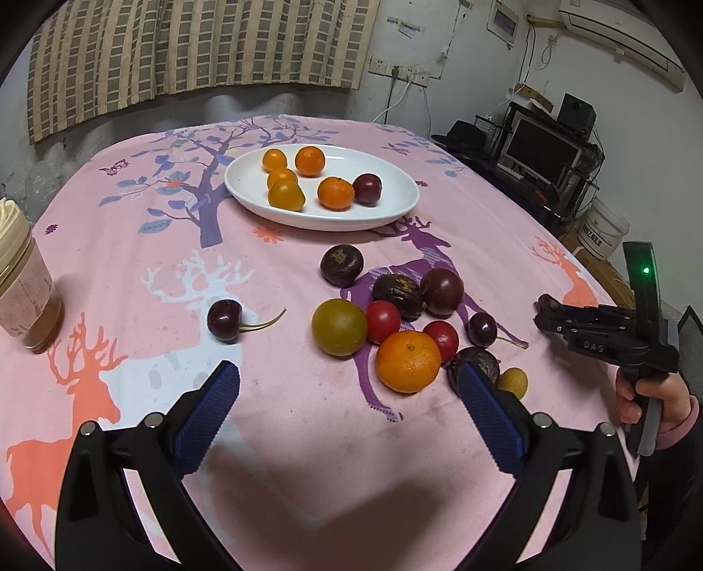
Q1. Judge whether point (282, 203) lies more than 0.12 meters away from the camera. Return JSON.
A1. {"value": true}

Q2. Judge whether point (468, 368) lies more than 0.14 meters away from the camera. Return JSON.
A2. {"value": false}

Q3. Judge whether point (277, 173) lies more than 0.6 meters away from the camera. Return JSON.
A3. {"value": false}

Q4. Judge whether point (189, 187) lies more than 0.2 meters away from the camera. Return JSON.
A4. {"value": true}

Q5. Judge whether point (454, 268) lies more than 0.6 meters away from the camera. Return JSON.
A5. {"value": false}

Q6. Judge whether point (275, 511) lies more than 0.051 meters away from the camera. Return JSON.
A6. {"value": true}

